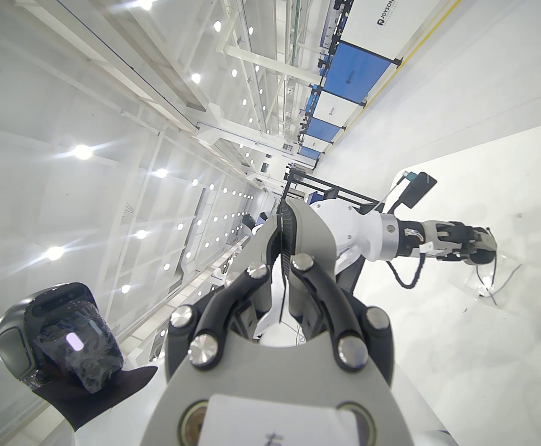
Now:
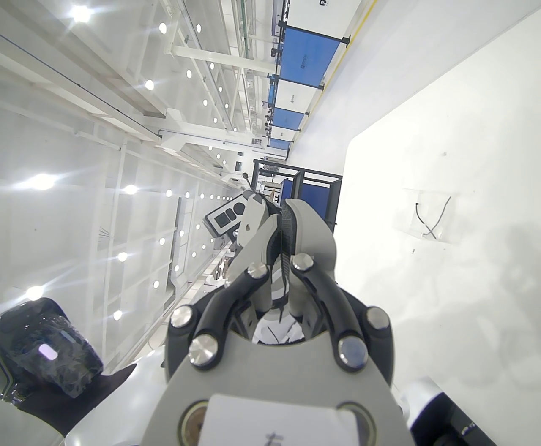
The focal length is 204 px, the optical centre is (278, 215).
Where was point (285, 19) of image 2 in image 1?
[339, 33]
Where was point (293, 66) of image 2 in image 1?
[338, 79]
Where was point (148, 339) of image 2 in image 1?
[149, 317]
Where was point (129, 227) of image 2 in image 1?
[153, 208]
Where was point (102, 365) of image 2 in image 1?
[122, 362]
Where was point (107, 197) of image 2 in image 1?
[139, 177]
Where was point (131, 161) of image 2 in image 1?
[166, 146]
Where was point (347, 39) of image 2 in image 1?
[399, 61]
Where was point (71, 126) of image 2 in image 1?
[118, 105]
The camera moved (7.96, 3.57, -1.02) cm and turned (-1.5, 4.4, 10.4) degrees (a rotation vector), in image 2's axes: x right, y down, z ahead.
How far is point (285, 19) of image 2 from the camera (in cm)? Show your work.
Same point in image 1: (339, 33)
Lens distortion: too large to triangulate
Depth ≈ 315.5 cm
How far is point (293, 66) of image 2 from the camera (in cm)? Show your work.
Same point in image 1: (338, 79)
Lens distortion: small
Without the rotation = (338, 79) rotated by (1.5, -4.4, -10.4) degrees = (296, 66)
Disparity in x = 296 - 293 = 3 px, too small to triangulate
Depth ≈ 399.4 cm
